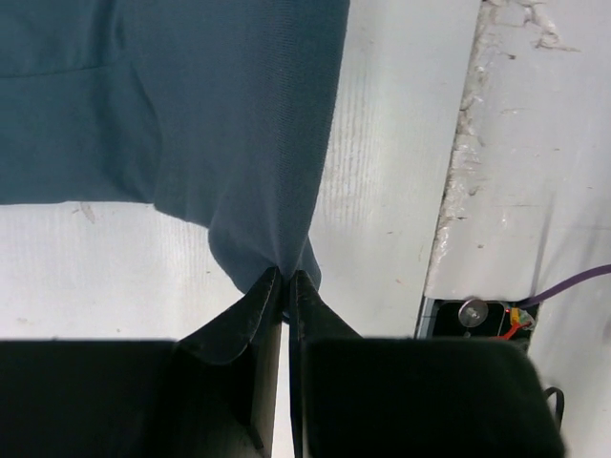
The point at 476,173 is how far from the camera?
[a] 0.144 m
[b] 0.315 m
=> [b] 0.315 m
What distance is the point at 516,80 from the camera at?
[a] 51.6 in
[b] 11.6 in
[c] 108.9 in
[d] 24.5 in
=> [b] 11.6 in
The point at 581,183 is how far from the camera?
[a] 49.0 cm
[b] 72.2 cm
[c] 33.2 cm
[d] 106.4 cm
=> [c] 33.2 cm
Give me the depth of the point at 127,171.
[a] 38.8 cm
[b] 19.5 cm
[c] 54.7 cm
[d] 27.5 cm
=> [d] 27.5 cm
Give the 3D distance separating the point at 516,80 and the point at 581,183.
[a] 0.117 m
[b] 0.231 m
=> [a] 0.117 m
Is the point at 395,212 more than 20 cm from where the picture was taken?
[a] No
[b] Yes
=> [b] Yes
